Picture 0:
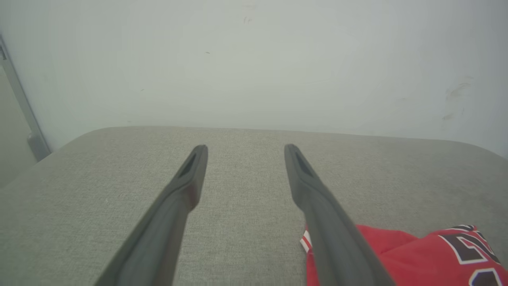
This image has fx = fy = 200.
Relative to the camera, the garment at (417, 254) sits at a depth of 18.3 cm.
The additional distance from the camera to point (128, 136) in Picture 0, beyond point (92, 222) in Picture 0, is 20.5 cm.
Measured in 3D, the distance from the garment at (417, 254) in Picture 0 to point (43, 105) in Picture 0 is 100.3 cm.
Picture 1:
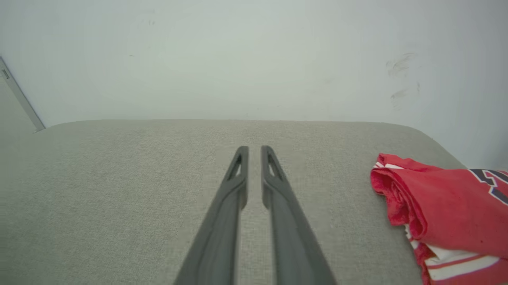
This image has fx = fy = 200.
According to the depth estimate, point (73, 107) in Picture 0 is 62.8 cm from the camera.
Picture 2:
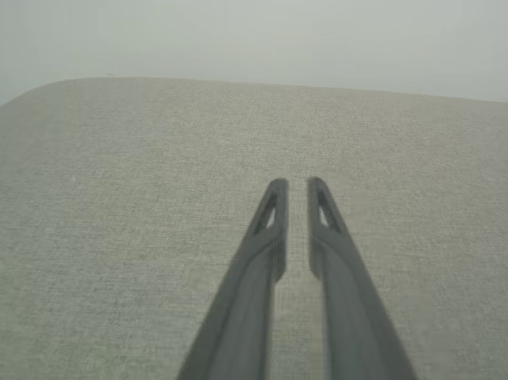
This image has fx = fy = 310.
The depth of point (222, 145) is 30.8 cm.
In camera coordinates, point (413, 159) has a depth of 28.2 cm.
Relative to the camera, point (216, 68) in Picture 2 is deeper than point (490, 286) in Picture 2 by 44.0 cm.
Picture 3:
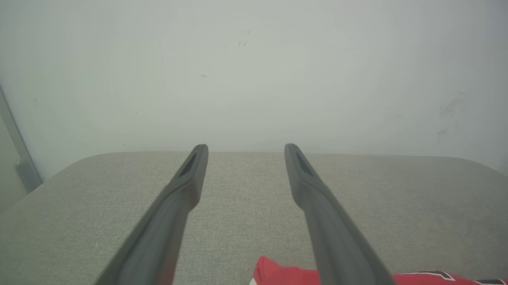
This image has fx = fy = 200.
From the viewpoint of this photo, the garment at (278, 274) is 21.4 cm away.
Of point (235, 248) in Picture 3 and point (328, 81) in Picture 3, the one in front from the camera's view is point (235, 248) in Picture 3.
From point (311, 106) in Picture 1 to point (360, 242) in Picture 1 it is 48.7 cm.
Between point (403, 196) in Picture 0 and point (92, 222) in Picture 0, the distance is 43.3 cm.
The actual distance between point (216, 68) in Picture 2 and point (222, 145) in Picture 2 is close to 37.5 cm.
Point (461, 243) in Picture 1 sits 18.4 cm from the camera.
